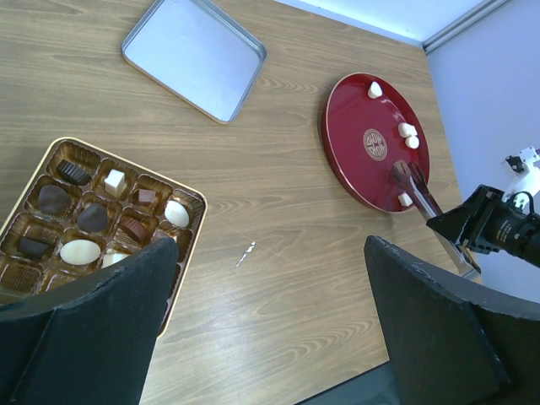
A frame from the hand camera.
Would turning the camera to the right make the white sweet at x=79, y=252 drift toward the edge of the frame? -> Yes.
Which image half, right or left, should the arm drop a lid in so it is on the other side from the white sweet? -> Right.
